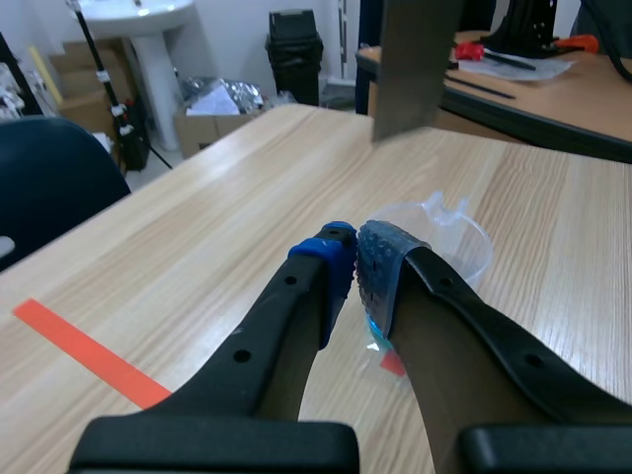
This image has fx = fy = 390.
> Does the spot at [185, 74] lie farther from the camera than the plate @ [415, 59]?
Yes
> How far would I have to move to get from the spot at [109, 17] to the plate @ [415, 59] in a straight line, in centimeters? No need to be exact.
220 cm
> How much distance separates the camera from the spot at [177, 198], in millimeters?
489 mm
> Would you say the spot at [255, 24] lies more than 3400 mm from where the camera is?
No
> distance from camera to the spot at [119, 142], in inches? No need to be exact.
76 in
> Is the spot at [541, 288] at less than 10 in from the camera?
No
